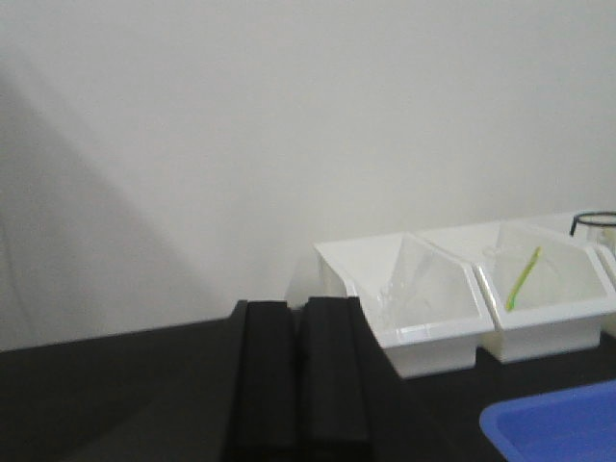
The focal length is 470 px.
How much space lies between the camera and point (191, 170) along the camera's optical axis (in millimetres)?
729

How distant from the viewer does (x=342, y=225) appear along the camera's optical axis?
78.5 cm

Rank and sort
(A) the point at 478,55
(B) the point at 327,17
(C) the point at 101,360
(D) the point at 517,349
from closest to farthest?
(D) the point at 517,349 → (C) the point at 101,360 → (B) the point at 327,17 → (A) the point at 478,55

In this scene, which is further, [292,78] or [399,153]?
[399,153]

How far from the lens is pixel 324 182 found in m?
0.768

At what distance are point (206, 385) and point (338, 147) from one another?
2.295 ft

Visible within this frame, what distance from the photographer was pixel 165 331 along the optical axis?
0.732 m

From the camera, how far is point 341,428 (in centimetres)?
7.2

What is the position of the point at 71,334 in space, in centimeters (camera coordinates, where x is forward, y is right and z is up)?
(73.3, -34.9, -18.7)

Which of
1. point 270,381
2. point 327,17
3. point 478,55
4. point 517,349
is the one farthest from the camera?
point 478,55

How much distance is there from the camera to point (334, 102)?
29.52 inches

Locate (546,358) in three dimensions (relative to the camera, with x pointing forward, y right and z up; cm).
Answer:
(56.4, 28.6, -17.1)

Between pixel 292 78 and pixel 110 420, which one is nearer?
pixel 110 420

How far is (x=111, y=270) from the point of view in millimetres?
730

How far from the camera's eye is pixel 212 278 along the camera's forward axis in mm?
760

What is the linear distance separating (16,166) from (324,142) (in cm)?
45.3

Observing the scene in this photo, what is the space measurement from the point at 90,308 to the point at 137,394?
8.89 inches

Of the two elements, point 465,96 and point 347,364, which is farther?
point 465,96

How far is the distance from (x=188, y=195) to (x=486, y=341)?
46.1 cm

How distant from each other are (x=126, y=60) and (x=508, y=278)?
0.612 m

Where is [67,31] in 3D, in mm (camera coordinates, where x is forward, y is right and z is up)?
(672, -326, 253)

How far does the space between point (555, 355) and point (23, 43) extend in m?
0.799

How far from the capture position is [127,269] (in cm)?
73.5
